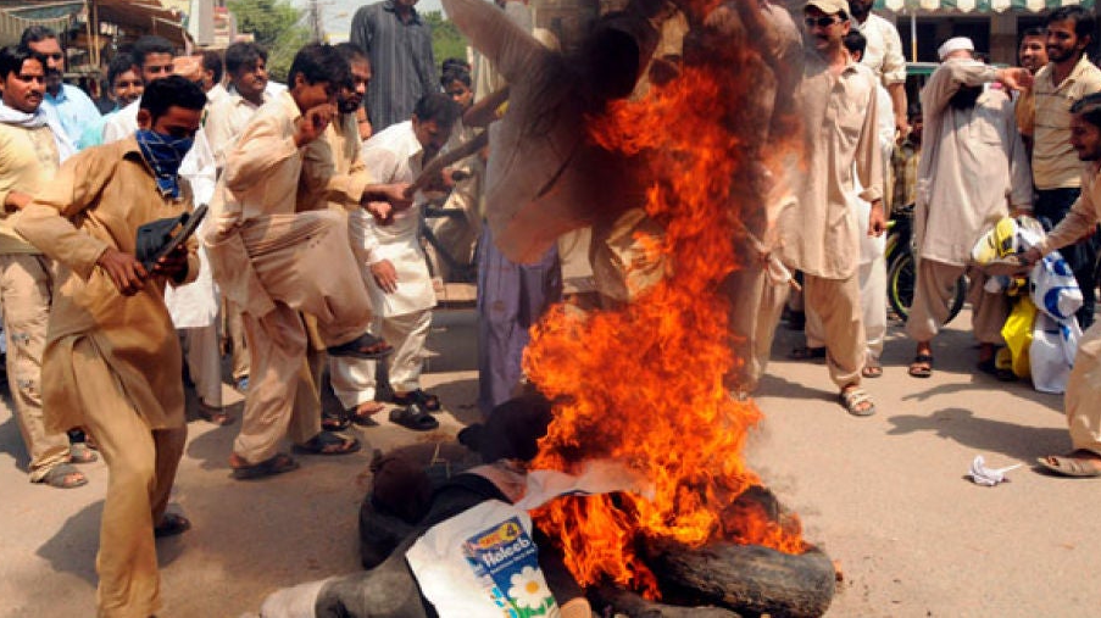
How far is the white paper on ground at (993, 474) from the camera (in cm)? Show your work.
Edges: (972, 460), (1019, 468)
Actual size ≈ 25.5 cm
Apparent size = sqrt((1019 - 972)^2 + (468 - 460)^2) = 48 px
Focal length ≈ 930 px
Depth = focal length * actual size / apparent size = 930 * 25.5 / 48 = 494.1 cm
